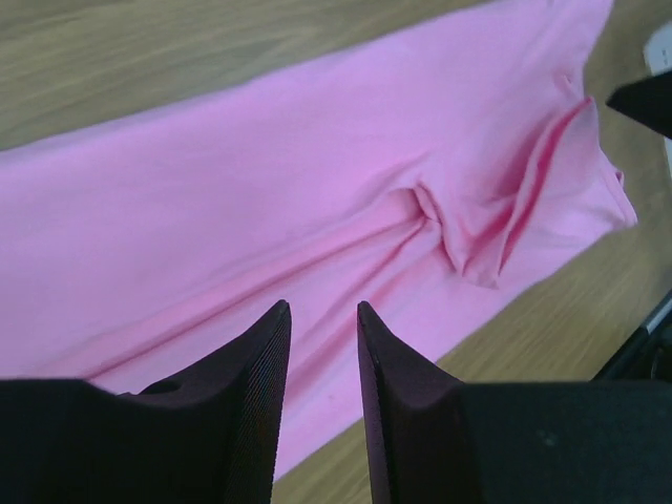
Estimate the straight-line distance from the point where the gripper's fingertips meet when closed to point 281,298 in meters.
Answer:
0.100

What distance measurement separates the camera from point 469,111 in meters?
0.289

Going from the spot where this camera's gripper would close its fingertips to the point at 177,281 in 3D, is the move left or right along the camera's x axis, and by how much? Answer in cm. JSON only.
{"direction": "left", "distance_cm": 7.9}

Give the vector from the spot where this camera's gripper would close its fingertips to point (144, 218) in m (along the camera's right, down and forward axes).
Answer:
(-0.093, -0.038, 0.059)

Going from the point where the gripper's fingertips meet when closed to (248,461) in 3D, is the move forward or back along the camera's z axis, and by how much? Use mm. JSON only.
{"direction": "back", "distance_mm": 66}

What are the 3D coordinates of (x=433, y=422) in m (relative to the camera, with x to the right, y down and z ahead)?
(0.010, 0.018, 0.044)

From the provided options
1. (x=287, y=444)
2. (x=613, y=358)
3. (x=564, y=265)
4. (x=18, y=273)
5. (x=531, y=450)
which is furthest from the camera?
(x=613, y=358)

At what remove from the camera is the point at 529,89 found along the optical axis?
1.043 feet

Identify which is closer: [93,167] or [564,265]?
[93,167]

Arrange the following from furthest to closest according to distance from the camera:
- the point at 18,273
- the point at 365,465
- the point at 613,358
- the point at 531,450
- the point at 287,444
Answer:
the point at 613,358
the point at 365,465
the point at 287,444
the point at 18,273
the point at 531,450

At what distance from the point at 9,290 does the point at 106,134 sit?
3.32 inches

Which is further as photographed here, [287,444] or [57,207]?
[287,444]

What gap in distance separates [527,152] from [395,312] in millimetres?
170

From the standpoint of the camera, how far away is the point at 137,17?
0.661 feet

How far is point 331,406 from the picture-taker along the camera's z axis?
268 millimetres

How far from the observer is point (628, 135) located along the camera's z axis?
0.415m

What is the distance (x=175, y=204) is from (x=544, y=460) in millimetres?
215

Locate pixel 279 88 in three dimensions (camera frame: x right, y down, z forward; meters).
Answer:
(-0.033, -0.095, 0.231)

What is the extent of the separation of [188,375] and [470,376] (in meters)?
0.298

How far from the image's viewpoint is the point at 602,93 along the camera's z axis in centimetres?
38.9

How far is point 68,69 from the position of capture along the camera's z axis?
19.0cm

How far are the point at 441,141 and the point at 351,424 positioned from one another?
0.204 metres

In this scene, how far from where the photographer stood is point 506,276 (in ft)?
1.103

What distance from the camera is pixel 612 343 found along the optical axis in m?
0.433

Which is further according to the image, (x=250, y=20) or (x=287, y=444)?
(x=287, y=444)

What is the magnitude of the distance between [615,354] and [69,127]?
525 millimetres

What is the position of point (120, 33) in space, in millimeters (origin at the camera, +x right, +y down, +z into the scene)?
(-107, -110, 199)
